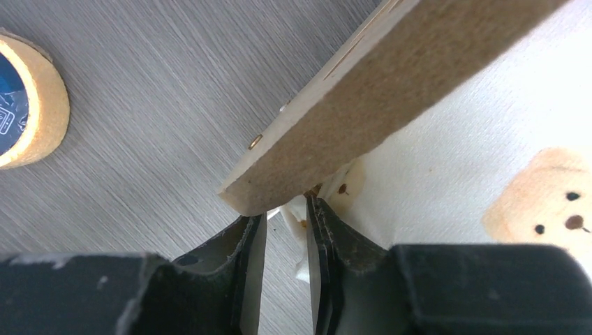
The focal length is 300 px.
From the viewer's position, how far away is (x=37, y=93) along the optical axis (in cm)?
22.2

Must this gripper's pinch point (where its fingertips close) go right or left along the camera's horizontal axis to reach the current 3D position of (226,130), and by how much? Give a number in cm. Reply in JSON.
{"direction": "left", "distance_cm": 6.0}

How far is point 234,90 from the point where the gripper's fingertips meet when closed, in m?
0.156

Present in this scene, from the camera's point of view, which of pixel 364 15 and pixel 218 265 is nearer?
pixel 218 265

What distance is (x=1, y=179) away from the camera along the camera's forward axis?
266 mm

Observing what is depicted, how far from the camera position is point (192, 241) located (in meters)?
0.290

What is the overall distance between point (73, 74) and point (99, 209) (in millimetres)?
121

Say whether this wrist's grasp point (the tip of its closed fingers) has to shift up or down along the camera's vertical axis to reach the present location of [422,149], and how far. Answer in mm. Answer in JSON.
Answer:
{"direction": "up", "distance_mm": 26}

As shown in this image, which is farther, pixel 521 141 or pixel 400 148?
pixel 400 148

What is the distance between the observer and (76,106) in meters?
0.260

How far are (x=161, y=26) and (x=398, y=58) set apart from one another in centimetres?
25.5

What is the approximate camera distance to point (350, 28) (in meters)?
0.266

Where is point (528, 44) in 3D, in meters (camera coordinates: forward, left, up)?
(0.105, -0.082, 0.044)

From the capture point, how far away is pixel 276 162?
93 mm

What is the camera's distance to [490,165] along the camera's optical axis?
0.115 metres

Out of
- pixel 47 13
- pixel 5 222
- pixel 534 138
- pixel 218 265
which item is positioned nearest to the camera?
pixel 218 265

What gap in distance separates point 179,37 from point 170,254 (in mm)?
200

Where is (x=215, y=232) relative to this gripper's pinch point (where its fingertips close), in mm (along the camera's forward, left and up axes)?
(140, 74, -43)

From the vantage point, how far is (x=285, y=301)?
1.011 ft

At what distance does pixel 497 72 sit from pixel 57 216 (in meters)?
0.348

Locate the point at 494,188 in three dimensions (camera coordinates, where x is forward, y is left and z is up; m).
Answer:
(0.114, -0.076, -0.008)

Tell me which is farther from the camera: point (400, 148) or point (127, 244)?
point (127, 244)

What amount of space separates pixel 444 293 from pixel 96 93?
1.004 ft

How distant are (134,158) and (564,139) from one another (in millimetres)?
293

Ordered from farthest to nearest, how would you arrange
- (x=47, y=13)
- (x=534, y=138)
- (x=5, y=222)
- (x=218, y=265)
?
(x=5, y=222)
(x=47, y=13)
(x=534, y=138)
(x=218, y=265)

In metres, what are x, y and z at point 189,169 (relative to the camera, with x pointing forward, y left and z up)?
(0.277, 0.098, -0.002)

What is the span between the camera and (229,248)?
85mm
